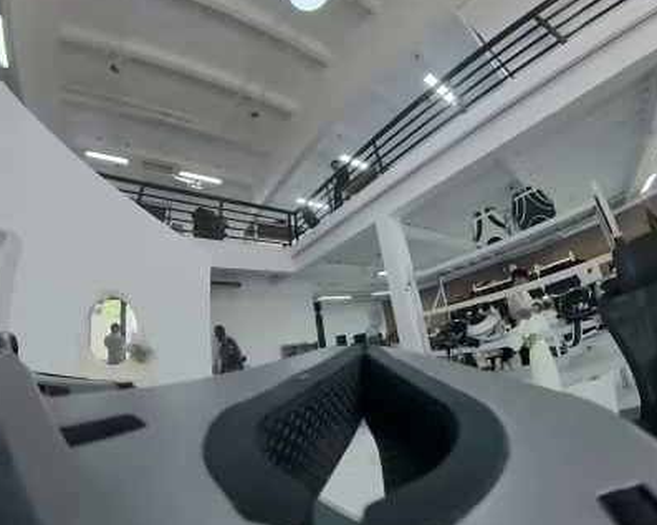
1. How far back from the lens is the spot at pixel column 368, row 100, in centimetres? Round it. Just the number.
518
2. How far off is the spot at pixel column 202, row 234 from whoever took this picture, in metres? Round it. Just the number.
4.62
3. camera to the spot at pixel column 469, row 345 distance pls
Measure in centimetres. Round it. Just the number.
207
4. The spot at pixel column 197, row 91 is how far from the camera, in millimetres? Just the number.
4724
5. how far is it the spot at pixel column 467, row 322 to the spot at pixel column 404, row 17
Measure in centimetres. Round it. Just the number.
458
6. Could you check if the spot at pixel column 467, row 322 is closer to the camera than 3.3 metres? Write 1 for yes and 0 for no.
1
